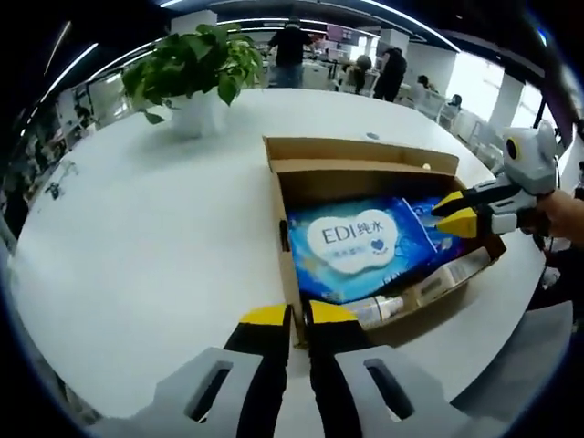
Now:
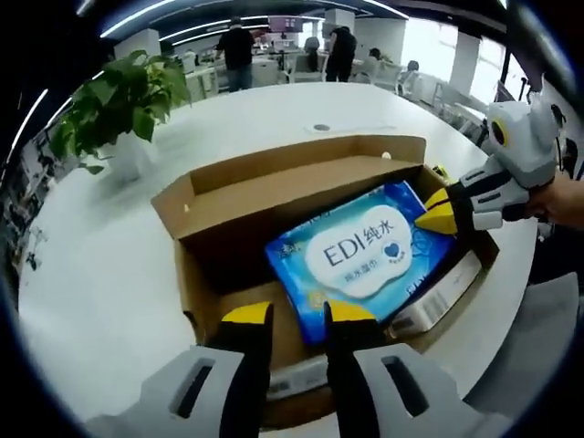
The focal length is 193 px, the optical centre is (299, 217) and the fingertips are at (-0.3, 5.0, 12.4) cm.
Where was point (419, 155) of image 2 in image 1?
[452, 169]
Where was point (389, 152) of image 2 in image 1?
[429, 164]
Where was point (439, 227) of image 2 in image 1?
[455, 230]
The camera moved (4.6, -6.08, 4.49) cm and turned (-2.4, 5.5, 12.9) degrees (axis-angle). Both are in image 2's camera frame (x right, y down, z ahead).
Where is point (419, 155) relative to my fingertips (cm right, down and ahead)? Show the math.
Same point in image 1: (452, 169)
Lens distortion: too large to triangulate
Depth ≈ 21.8 cm
Right of the camera ≈ 16.5 cm
Down from the camera ≈ -8.5 cm
From the fingertips = (right, down, depth) − fingertips = (16.5, -8.5, 21.8) − (-0.3, 5.0, 12.4) = (16.8, -13.5, 9.4) cm
Is that point where the fingertips would close? no
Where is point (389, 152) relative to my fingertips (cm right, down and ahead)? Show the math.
Same point in image 1: (429, 164)
Lens distortion: too large to triangulate
Depth ≈ 26.9 cm
Right of the camera ≈ 14.2 cm
Down from the camera ≈ -10.2 cm
From the fingertips = (right, down, depth) − fingertips = (14.2, -10.2, 26.9) − (-0.3, 5.0, 12.4) = (14.5, -15.2, 14.5) cm
Is that point where the fingertips would close? no
